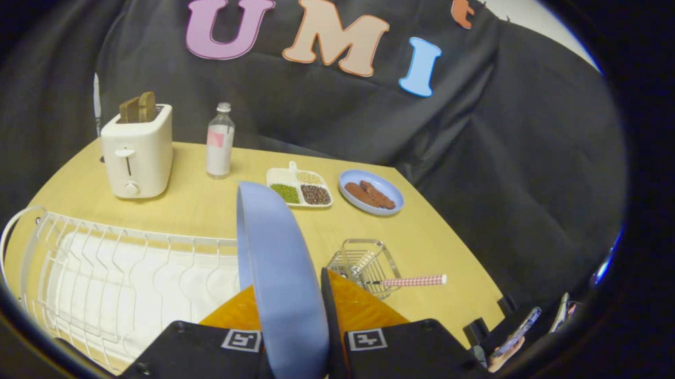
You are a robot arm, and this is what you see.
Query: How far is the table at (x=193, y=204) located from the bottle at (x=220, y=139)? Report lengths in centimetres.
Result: ~17.8 cm
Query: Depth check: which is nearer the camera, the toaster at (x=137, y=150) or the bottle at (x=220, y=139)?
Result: The toaster
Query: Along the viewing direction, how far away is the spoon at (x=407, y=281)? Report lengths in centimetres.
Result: ~24.9 cm
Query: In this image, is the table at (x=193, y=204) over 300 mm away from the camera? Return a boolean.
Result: True
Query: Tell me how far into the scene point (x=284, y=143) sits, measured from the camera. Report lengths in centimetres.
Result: ~88.5 cm
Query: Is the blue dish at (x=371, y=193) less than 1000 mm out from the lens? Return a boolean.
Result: True
